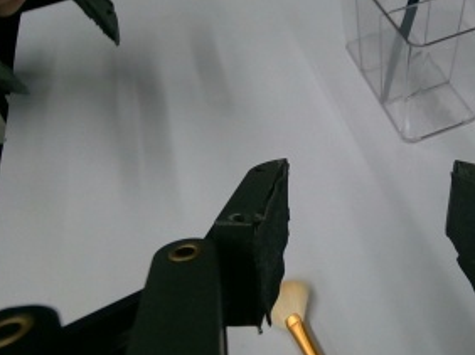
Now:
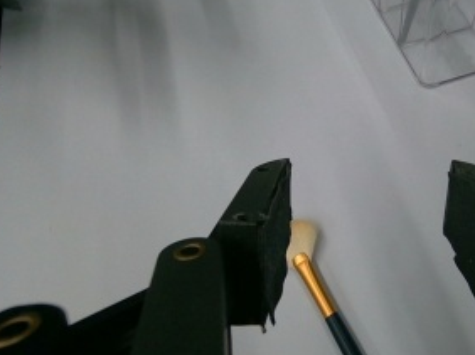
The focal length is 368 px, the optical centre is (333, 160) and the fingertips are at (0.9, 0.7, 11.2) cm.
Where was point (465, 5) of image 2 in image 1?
[441, 62]
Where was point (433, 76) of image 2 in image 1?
[415, 131]
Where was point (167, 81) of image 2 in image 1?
[166, 143]
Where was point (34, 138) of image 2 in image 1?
[38, 203]
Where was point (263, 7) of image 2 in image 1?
[254, 69]
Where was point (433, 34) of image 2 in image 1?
[412, 90]
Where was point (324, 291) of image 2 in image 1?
[315, 349]
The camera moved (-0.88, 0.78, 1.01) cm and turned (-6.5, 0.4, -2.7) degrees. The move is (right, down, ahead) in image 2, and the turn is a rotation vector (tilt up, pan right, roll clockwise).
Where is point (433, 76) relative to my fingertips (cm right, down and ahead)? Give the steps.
In image 1: (415, 131)
Lens distortion: small
Without the rotation = (415, 131) rotated by (6.5, -0.4, 2.7) degrees = (416, 92)
Disparity in x = 416 − 433 = -17 px
Pixels from centre = 416 − 333 = 83 px
Depth = (focal length × move right − pixels from centre × move ahead) / disparity = (368 × (-0.88) − 83 × 1.01) / (-17) = (-323.84 − 83.83) / (-17) = -407.67 / (-17) = 24.0 cm
Right of the camera = (x − centre x) × depth / focal length = (433 − 333) × 24.0 / 368 = 6.5 cm
Down from the camera = (y − centre y) × depth / focal length = (76 − 160) × 24.0 / 368 = -5.5 cm
Offset = (right, down, depth) − fingertips = (6.5, -5.5, 24.0) − (0.9, 0.7, 11.2) = (5.6, -6.2, 12.8) cm
Between the fingers? no
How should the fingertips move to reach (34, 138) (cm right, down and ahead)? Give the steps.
In image 1: (38, 203)
Lens distortion: small
Without the rotation = (38, 203) rotated by (6.5, -0.4, 2.7) degrees = (34, 147)
Disparity in y = 147 − 138 = 9 px, too small to triangulate
Estimated depth ≈ 25.8 cm
Right of the camera ≈ -21.2 cm
Down from the camera ≈ -1.5 cm
Offset = (right, down, depth) − fingertips = (-21.2, -1.5, 25.8) − (0.9, 0.7, 11.2) = (-22.1, -2.2, 14.6) cm
Between the fingers? no
